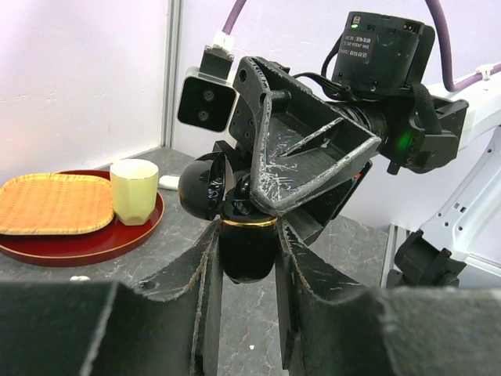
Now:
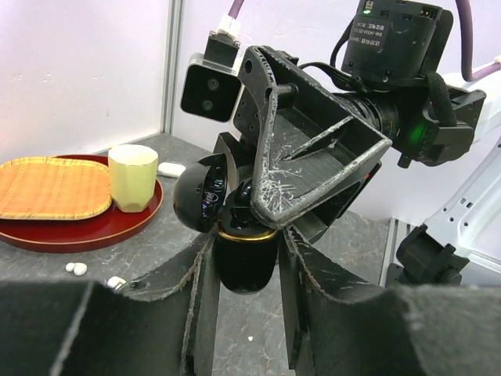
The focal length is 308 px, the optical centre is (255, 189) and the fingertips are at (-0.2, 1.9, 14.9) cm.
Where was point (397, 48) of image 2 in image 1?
[383, 60]
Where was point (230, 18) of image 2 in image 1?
[224, 34]
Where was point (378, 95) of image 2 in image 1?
[367, 104]
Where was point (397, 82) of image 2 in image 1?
[384, 92]
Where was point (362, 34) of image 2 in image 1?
[351, 47]
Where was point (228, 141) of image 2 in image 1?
[224, 148]
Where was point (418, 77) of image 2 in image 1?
[404, 88]
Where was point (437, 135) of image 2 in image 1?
[423, 142]
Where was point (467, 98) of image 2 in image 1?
[451, 107]
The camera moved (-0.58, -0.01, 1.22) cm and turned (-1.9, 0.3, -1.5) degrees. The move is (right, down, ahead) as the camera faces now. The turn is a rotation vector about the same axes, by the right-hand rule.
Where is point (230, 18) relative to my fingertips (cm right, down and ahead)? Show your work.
Same point in image 1: (224, 34)
Lens distortion: small
Corrected for the turn = (224, 34) rotated by (1.9, -0.3, 1.5) degrees = (226, 20)
Shift in x = 226 - 230 = -4 px, too small to triangulate
Estimated depth ≈ 23.0 cm
Right of the camera = (x - centre x) × depth / focal length = (230 - 255) × 23.0 / 308 = -1.9 cm
Down from the camera = (y - centre y) × depth / focal length = (18 - 189) × 23.0 / 308 = -12.8 cm
Offset = (right, down, depth) - fingertips = (-1.9, -12.8, 23.0) - (-0.2, 1.9, 14.9) = (-1.7, -14.7, 8.1) cm
Is that point where the fingertips would close? no
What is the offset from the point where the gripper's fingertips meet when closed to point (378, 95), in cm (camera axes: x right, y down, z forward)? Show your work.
Same point in image 1: (367, 104)
Lens distortion: small
Corrected for the turn = (367, 104) rotated by (1.9, -0.3, 1.5) degrees = (369, 96)
Shift in x = 369 - 378 = -9 px, too small to triangulate
Estimated depth ≈ 23.4 cm
Right of the camera ≈ 9.5 cm
Down from the camera ≈ -7.2 cm
Offset = (right, down, depth) - fingertips = (9.5, -7.2, 23.4) - (-0.2, 1.9, 14.9) = (9.7, -9.1, 8.5) cm
Is that point where the fingertips would close? no
